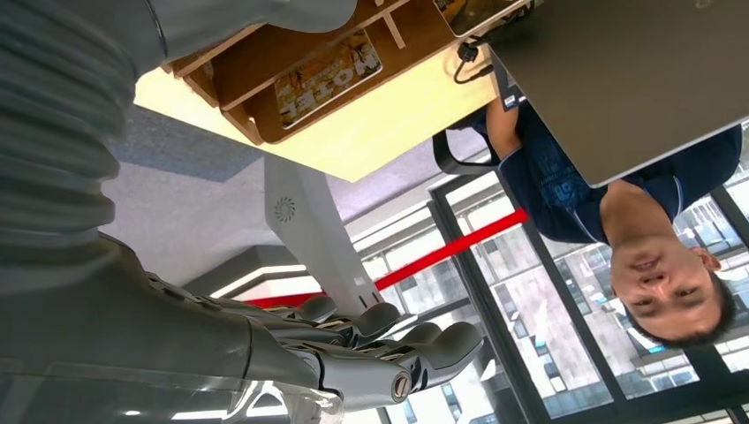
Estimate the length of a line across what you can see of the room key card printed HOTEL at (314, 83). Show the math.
True size ~ 5.5 cm
Endpoints: (278, 106), (374, 46)
Size in pixels = sqrt((374 - 278)**2 + (106 - 46)**2) = 113 px
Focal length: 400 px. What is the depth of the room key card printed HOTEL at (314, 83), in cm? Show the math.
Distance from the camera = focal length * true size / size in pixels = 400 * 5.5 / 113 = 19.5 cm
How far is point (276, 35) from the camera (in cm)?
20.9
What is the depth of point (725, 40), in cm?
31.4
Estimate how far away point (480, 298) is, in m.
3.524
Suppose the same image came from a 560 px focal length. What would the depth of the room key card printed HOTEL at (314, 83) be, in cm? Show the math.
Distance from the camera = focal length * true size / size in pixels = 560 * 5.5 / 113 = 27.3 cm
